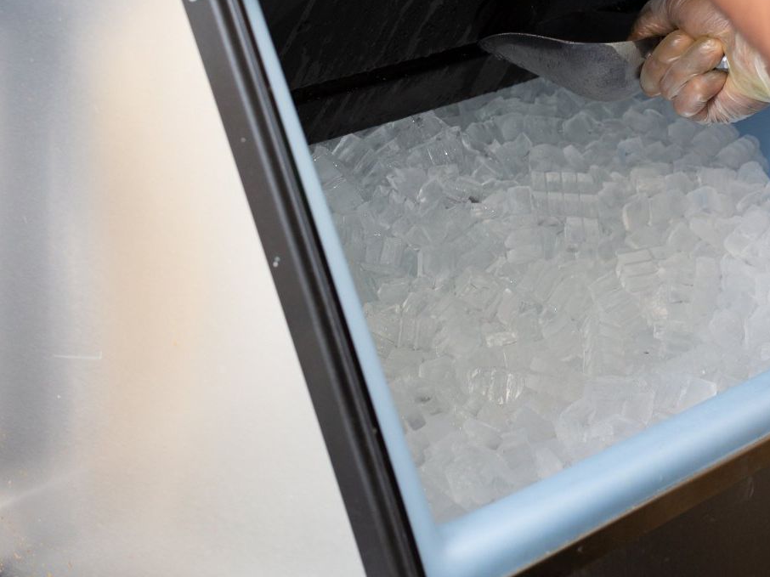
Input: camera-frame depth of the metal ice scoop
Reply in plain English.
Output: Its depth is about 6.3 ft.
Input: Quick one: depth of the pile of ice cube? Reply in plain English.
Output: 6.3 ft.
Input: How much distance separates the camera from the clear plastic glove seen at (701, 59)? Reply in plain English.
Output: It's roughly 6.3 ft from the lens.
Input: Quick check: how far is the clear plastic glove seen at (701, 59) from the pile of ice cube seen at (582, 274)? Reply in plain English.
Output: My estimate is 0.8 ft.
